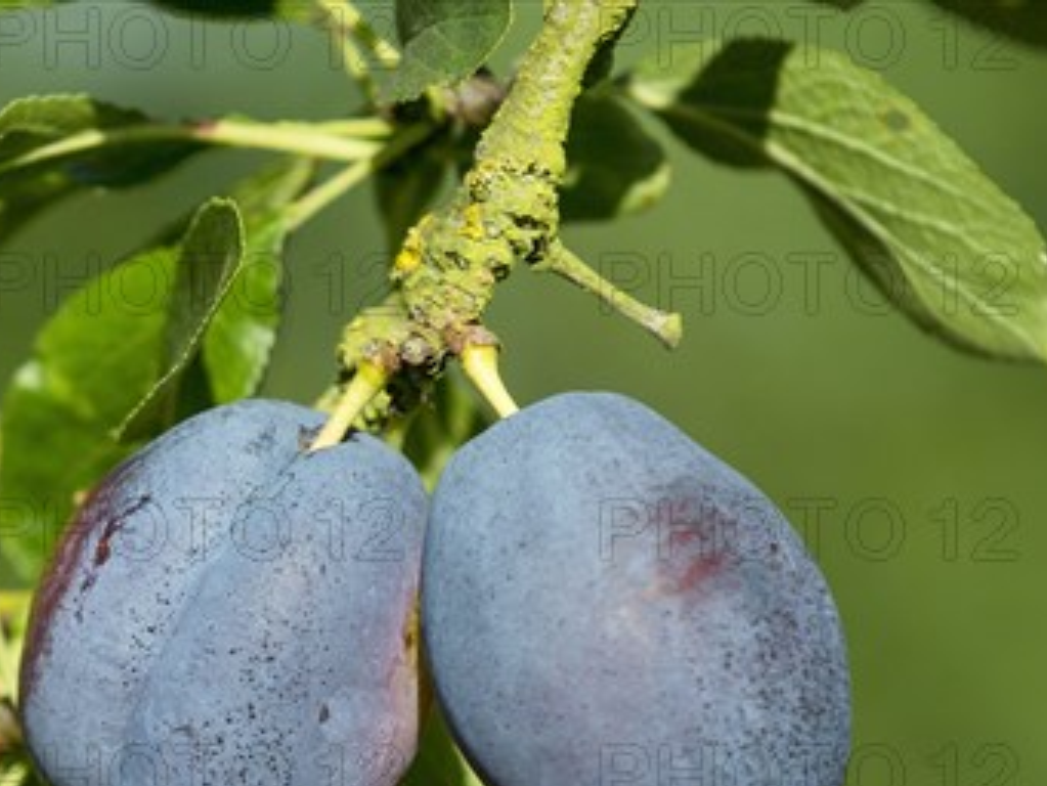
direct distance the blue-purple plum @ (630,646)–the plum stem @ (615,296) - 3.8 cm
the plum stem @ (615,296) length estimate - 1.4 cm
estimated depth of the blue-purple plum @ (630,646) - 26.4 cm
